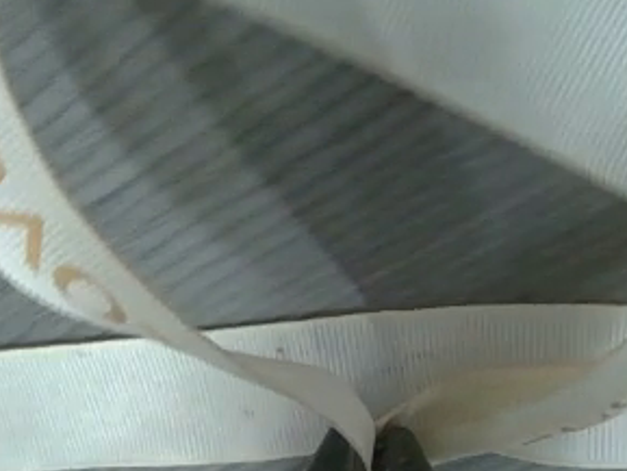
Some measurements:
| camera proximity pixel (139, 228) vs pixel (621, 81) | Pixel (621, 81) |
| pixel (252, 192) depth from viewpoint | 14 centimeters |
| pixel (302, 74) → pixel (139, 228) length | 4 centimeters |
| pixel (81, 157) depth from viewpoint | 14 centimeters |
